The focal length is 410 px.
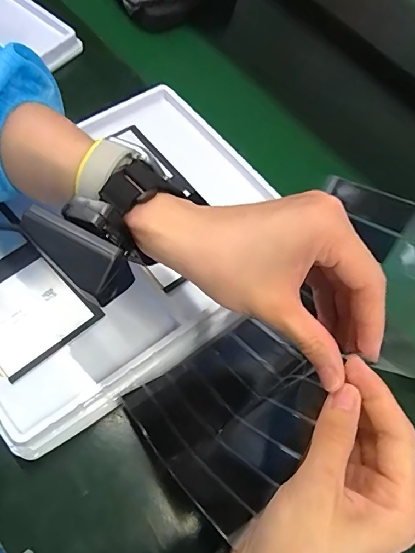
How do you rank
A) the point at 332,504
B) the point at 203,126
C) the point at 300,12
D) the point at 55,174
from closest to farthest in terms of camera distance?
the point at 332,504 → the point at 55,174 → the point at 203,126 → the point at 300,12

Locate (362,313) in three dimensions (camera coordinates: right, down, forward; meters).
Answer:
(0.085, 0.023, 0.239)

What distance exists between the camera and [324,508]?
0.195 meters

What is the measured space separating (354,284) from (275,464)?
5.17 inches

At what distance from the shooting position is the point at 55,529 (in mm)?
276

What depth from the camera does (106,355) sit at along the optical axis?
0.320m

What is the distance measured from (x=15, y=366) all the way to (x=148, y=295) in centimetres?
12.3

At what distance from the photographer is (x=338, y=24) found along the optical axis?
26.85 inches

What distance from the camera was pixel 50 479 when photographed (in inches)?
11.68

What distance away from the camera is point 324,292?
0.280 metres

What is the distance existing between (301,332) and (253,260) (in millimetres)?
51

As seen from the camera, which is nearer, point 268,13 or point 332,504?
point 332,504

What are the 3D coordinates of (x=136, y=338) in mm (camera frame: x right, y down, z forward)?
(-61, 54, 334)

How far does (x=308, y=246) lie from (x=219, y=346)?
0.497 feet

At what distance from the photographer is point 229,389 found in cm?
31.6

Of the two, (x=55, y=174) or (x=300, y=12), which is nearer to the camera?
(x=55, y=174)

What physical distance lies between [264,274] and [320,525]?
0.426 ft

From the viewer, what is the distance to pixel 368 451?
0.246 m

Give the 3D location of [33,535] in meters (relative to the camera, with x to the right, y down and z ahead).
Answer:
(-0.132, 0.197, 0.271)

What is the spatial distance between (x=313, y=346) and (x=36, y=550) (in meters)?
0.249

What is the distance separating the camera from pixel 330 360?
23.5cm

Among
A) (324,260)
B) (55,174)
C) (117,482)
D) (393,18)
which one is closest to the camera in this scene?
(324,260)

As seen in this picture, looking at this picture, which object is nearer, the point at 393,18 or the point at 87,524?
the point at 87,524
